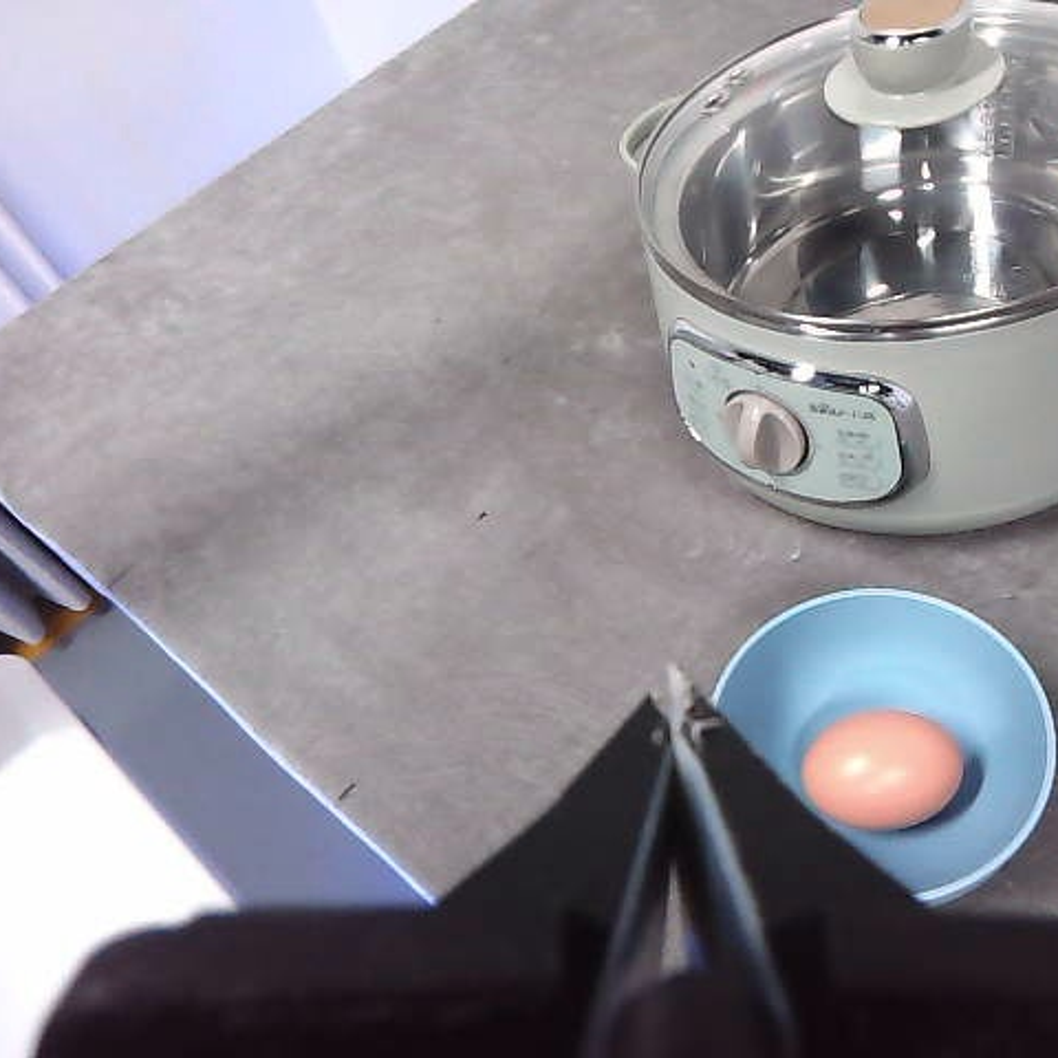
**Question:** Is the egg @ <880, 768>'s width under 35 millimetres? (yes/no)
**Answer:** no

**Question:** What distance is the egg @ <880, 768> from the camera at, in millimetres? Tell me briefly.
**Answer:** The z-distance from the camera to the egg @ <880, 768> is 361 millimetres.

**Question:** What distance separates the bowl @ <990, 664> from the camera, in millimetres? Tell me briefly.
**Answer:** Relative to the camera, the bowl @ <990, 664> sits at a depth of 370 millimetres.

